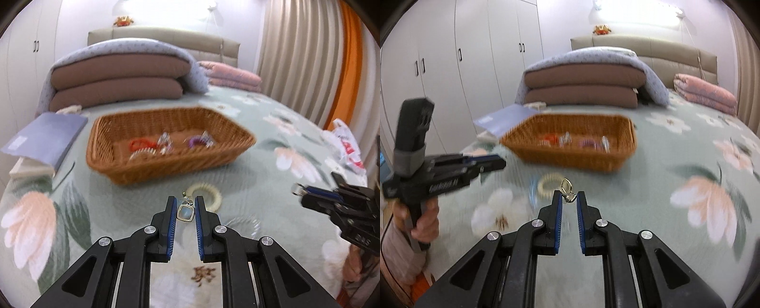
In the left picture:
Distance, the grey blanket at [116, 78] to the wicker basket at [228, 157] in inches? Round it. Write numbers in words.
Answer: Twenty-two inches.
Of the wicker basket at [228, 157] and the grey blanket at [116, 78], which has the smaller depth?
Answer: The wicker basket.
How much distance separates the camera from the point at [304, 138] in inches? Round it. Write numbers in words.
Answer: Twenty-one inches.
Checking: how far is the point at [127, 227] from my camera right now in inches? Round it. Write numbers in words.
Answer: Six inches.
